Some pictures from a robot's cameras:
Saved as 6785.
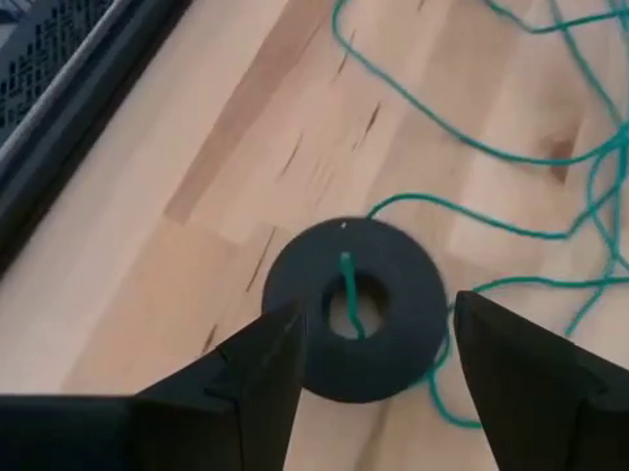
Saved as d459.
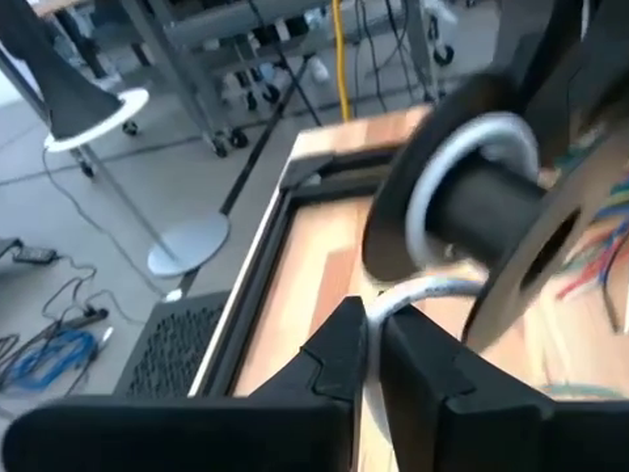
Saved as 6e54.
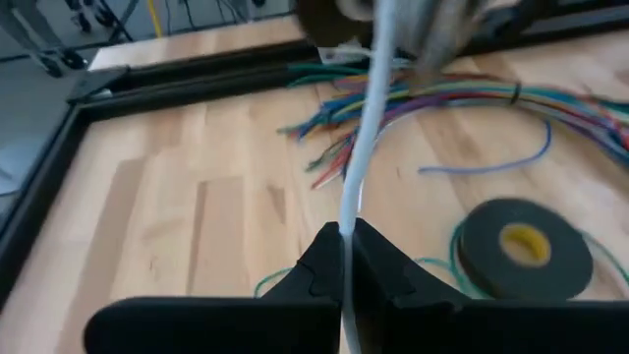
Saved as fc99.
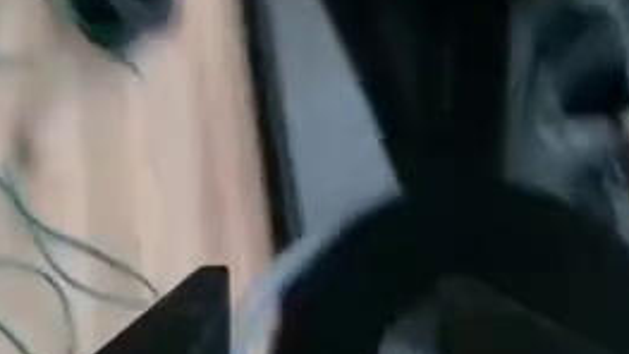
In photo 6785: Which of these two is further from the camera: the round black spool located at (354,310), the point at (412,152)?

The point at (412,152).

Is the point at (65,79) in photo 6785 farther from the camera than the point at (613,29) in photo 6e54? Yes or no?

No.

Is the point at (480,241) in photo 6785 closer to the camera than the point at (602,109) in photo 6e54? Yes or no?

Yes.

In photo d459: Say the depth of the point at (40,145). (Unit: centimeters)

375.2 cm.

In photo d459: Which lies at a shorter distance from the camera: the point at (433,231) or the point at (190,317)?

The point at (433,231).

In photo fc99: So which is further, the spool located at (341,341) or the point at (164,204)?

The point at (164,204).

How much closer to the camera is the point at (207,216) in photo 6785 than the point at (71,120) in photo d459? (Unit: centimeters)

124.7 cm.

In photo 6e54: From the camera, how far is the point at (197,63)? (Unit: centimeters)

39.2 cm.

